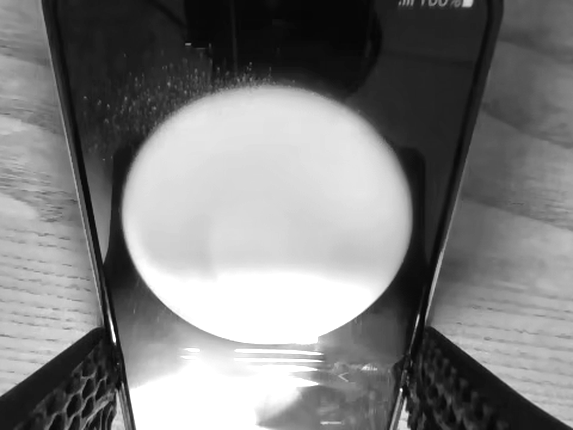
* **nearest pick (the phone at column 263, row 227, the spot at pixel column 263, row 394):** the phone at column 263, row 227
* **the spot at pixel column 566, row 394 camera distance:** 0.108 metres
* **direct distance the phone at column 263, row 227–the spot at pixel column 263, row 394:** 0.047 metres
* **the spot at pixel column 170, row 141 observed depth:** 0.068 metres
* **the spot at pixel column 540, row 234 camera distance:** 0.087 metres
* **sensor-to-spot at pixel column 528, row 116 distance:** 0.076 metres
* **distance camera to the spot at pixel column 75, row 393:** 0.074 metres
